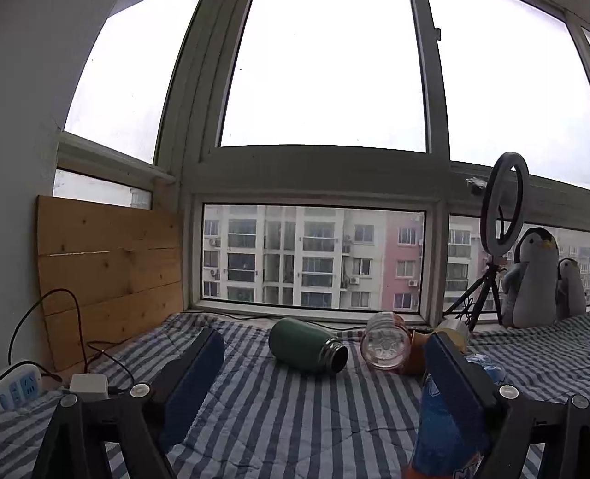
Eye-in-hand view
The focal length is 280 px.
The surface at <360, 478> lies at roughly 7.1 inches from the camera.
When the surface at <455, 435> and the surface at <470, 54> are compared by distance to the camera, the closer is the surface at <455, 435>.
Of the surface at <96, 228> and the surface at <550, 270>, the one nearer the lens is the surface at <96, 228>.
